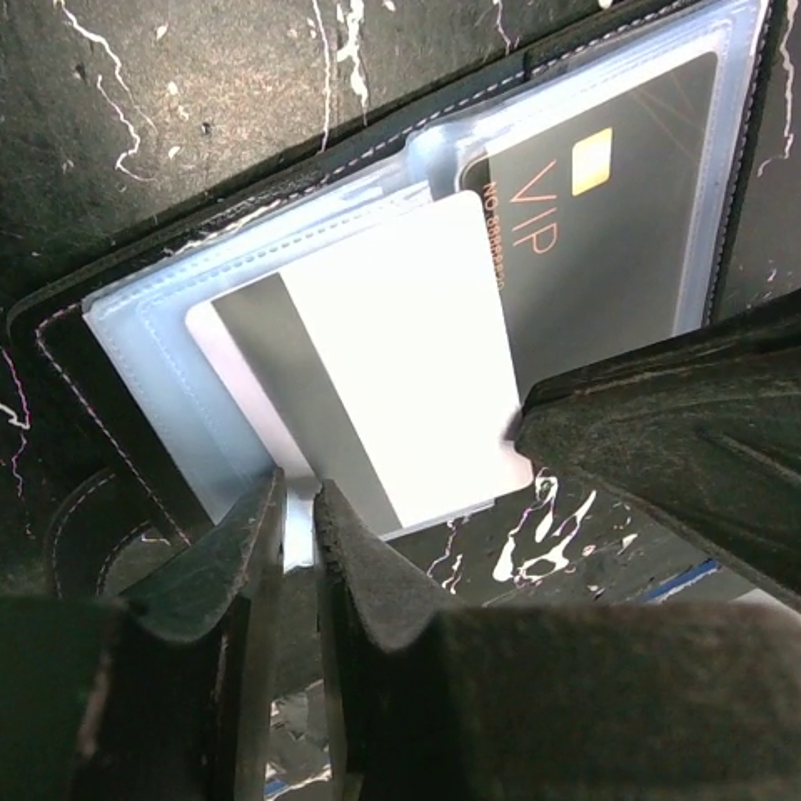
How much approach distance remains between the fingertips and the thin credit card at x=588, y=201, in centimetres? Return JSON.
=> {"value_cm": 3.2}
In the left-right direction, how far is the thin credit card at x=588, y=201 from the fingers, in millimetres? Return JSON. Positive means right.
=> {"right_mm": 58}
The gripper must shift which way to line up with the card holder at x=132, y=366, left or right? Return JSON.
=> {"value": "left"}
